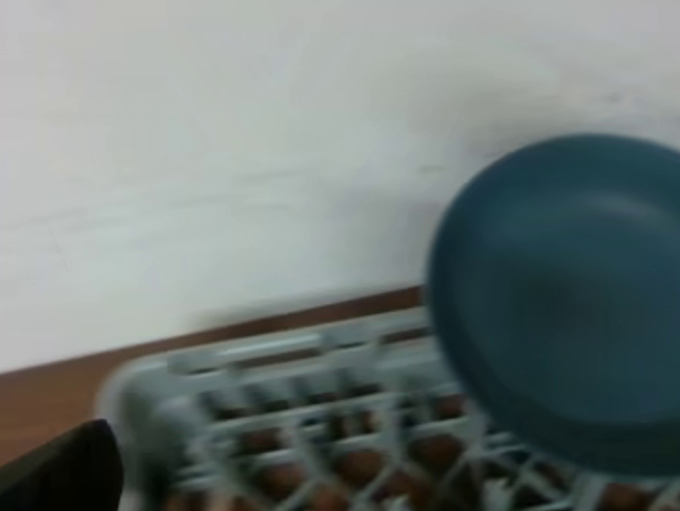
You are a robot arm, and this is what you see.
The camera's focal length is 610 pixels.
**Question:** The gripper must shift which way to line up with the large blue bowl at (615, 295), left or right?
**Answer:** Right.

**Question:** What's the remaining forward stroke to the large blue bowl?
**Answer:** 244 mm.

